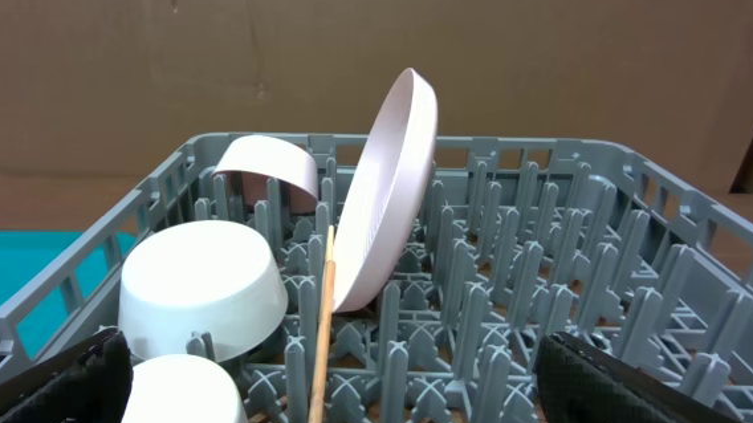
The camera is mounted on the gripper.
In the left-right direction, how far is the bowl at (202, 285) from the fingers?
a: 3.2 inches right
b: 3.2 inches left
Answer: b
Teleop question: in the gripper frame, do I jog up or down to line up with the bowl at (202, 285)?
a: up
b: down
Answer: b
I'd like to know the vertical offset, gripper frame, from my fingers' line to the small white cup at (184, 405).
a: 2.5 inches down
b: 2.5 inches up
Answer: a
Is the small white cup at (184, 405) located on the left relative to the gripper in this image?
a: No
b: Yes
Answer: b
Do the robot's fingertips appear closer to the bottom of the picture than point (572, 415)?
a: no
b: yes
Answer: a
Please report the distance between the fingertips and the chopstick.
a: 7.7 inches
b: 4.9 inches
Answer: a
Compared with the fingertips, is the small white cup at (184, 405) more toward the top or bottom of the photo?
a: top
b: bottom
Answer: b
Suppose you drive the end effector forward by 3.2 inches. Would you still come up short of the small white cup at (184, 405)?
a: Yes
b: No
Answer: b
